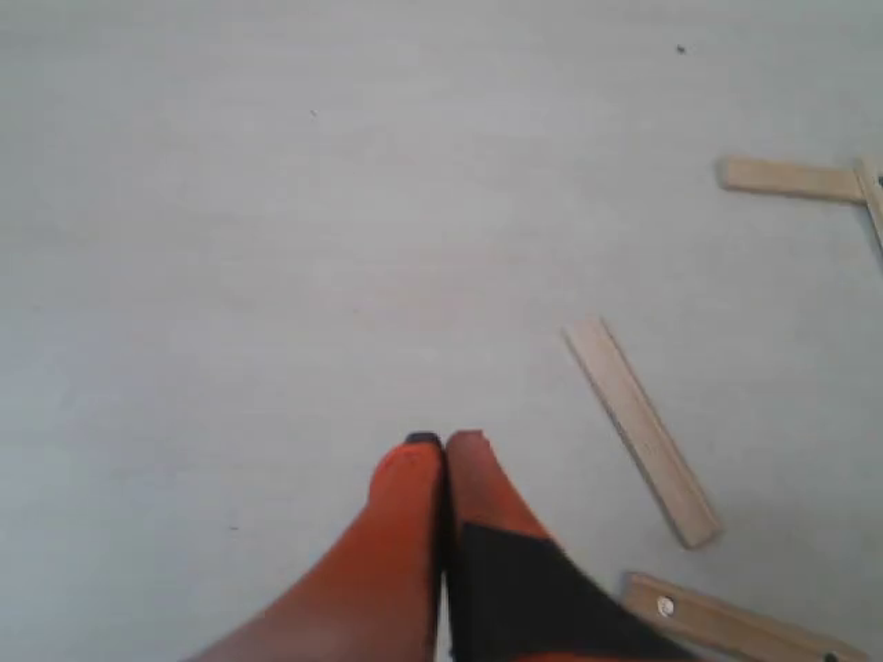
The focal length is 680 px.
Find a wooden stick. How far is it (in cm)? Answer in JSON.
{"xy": [645, 435], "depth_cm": 31.3}
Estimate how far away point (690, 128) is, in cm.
39.2
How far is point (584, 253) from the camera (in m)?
0.347
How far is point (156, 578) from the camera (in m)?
0.258
